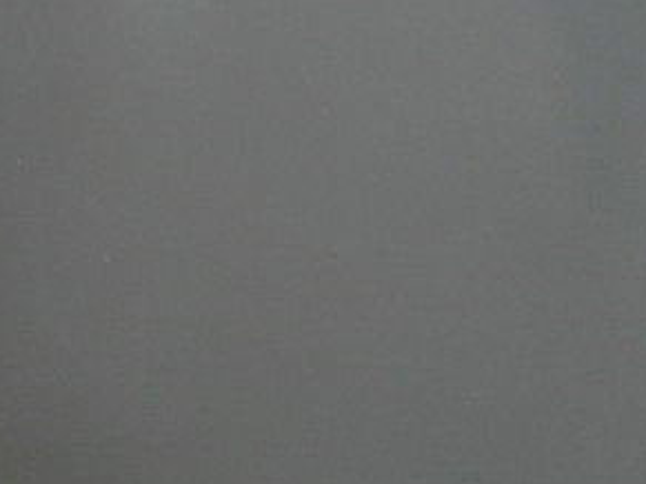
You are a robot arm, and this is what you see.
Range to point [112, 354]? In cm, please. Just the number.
33.2
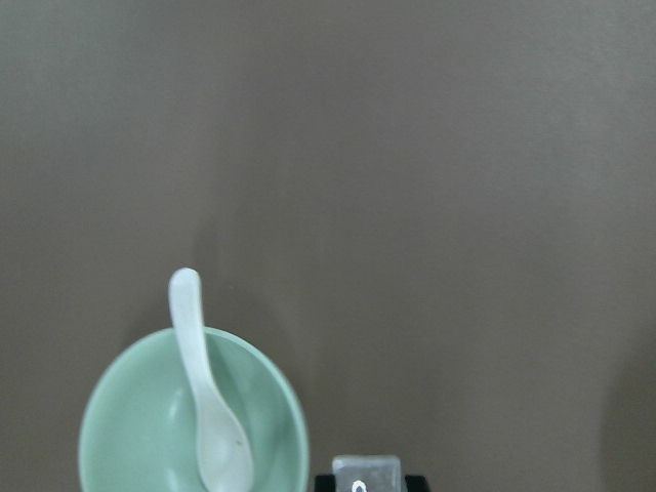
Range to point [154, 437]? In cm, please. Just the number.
29.9
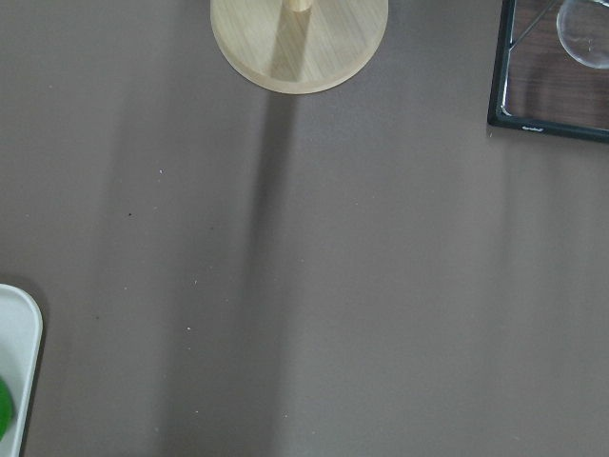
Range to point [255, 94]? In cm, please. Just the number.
37.2
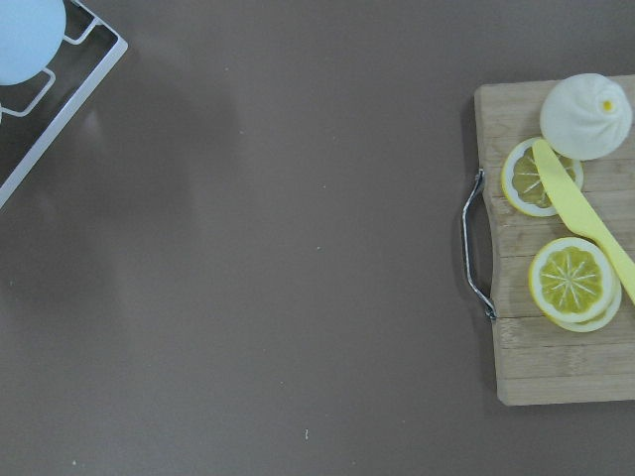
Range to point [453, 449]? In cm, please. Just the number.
35.4
